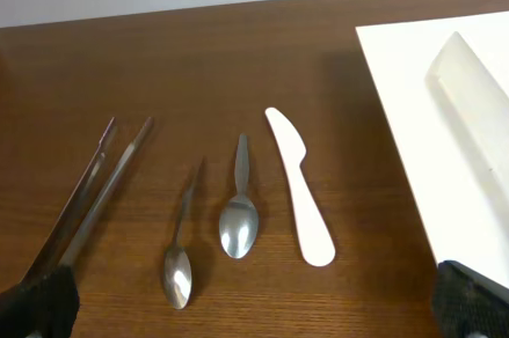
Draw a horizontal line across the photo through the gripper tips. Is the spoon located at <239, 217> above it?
Yes.
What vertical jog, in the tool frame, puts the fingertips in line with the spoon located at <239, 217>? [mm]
The up/down move of the end effector in its own frame that lines it up with the spoon located at <239, 217> is 90 millimeters down.
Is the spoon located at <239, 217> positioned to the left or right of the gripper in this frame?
Left for the spoon located at <239, 217>.
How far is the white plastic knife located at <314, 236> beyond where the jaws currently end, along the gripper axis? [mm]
The white plastic knife located at <314, 236> is 141 millimeters ahead.
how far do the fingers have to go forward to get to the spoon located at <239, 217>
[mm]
Around 152 millimeters forward.
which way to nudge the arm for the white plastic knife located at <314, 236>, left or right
Easy: right.
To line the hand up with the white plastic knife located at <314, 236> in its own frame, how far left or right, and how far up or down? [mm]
In gripper coordinates, pointing the fingers straight at the white plastic knife located at <314, 236> calls for a shift of 41 millimeters right and 99 millimeters down.
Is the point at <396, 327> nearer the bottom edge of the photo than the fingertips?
Yes.
